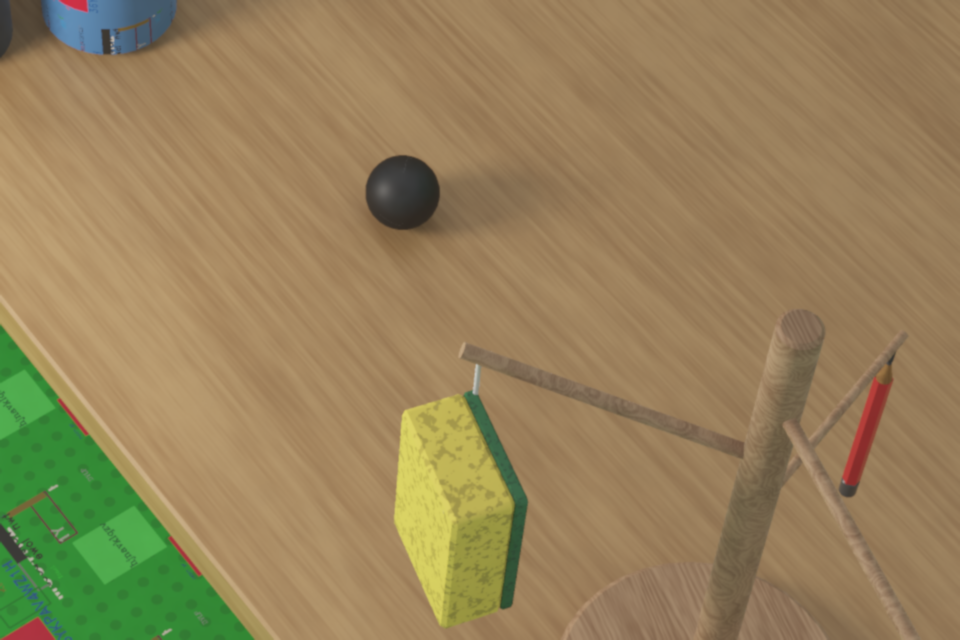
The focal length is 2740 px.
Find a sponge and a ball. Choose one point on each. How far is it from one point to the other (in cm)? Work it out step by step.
Sponge: pixel (459, 508), depth: about 117.6 cm
Ball: pixel (402, 192), depth: about 154.0 cm
Offset in the image plane: about 15.7 cm
Depth offset = 154.0 - 117.6 = 36.4 cm
Straight-line distance = sqrt(offset in the image plane^2 + depth offset^2) = sqrt(15.7^2 + 36.4^2) = 39.6 cm
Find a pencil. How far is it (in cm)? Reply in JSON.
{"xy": [866, 431], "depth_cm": 136.0}
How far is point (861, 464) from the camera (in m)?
1.39
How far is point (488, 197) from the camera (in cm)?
159.0
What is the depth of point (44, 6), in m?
1.62
